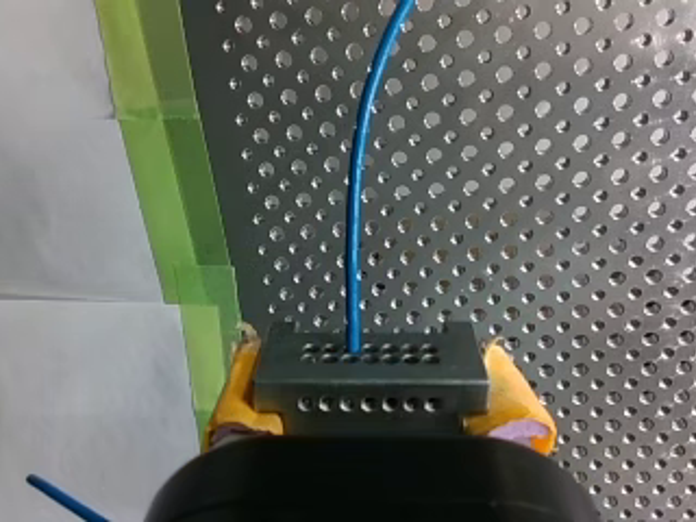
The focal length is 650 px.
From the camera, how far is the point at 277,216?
15.77 inches

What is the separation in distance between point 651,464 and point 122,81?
1.327 feet

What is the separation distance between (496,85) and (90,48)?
0.232m

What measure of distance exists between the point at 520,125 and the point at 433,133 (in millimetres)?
48

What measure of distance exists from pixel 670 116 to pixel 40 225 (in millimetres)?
384

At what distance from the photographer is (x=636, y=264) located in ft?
1.246

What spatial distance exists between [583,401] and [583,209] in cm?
12.5

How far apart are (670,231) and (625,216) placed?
0.027m

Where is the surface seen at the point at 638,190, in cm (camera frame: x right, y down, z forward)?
(16.3, -4.0, 36.8)

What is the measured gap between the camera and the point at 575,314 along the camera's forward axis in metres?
0.393

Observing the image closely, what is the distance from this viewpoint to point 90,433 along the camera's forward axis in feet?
1.615

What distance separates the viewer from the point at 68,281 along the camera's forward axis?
442 millimetres

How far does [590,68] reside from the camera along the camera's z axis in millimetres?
347

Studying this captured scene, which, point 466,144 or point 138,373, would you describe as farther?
point 138,373

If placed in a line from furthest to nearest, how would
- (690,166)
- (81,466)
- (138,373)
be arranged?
(81,466), (138,373), (690,166)

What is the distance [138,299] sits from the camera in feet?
1.432

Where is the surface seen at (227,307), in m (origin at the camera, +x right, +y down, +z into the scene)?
(-0.079, 0.031, 0.428)

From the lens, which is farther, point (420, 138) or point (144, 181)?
point (144, 181)

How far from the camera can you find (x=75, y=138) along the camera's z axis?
40.5cm

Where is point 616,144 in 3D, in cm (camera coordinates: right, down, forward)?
(14.7, -6.4, 35.9)

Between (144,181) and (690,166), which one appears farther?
(144,181)

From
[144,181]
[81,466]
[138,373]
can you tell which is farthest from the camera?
[81,466]

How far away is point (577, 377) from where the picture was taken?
0.407 meters
